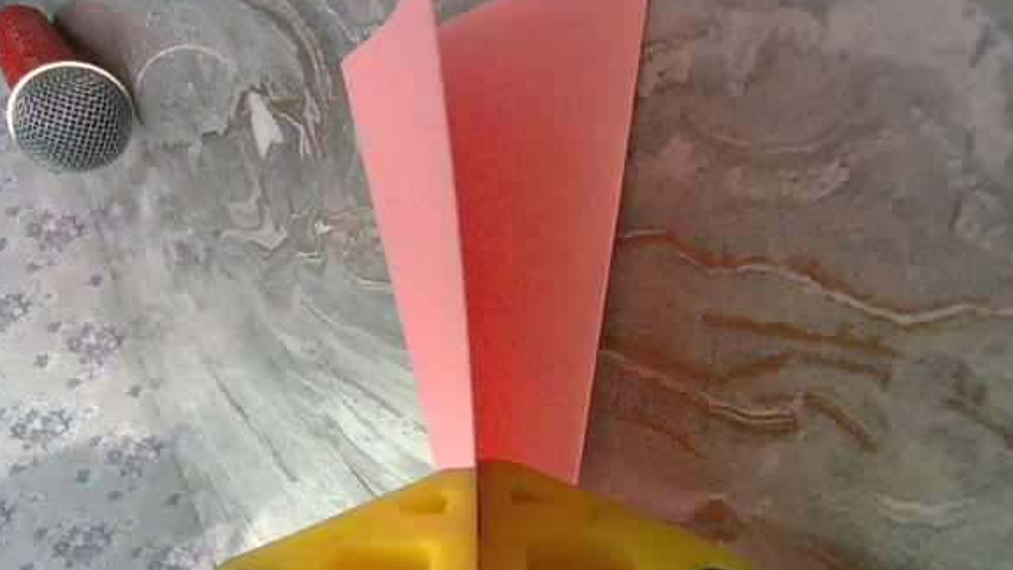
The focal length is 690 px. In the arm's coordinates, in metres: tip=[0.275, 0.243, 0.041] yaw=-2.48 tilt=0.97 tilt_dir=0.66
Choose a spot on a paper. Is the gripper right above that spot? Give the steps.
Paper: pixel (491, 115)
Going straight down, the gripper lands at: (614, 423)
Offset right in the image ≈ -0.022 m
Offset up in the image ≈ 0.045 m
Image right, in the arm's axes = (cos(yaw), sin(yaw)) = (cos(-2.48), sin(-2.48)) = (-0.789, -0.614)
Image up, in the arm's axes = (-sin(yaw), cos(yaw)) = (0.614, -0.789)
Move = offset right * image right + offset up * image up = -0.022 * (-0.789, -0.614) + 0.045 * (0.614, -0.789) = (0.045, -0.022) m
Target = tip + move = (0.275, 0.243) + (0.045, -0.022) = (0.320, 0.221) m
Length of the move = sqrt(0.045^2 + (-0.022)^2) = 0.050 m
Lined up (within 0.02 m)? 0.050 >= 0.02, so no
